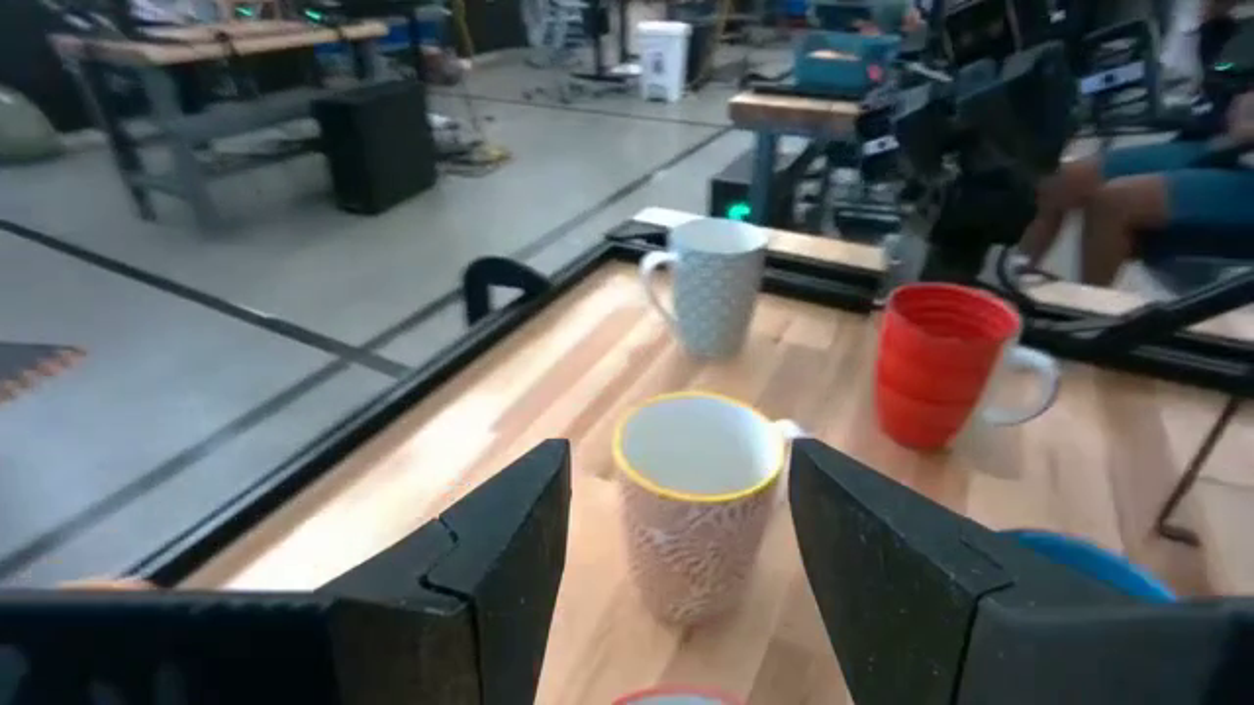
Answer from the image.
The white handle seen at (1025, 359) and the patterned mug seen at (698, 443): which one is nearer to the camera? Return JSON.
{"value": "patterned mug"}
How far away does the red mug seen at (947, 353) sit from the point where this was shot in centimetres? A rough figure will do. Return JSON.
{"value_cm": 41}
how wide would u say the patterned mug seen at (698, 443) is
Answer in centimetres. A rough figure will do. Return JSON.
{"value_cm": 7}
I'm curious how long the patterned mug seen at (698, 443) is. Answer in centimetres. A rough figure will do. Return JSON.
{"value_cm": 12}
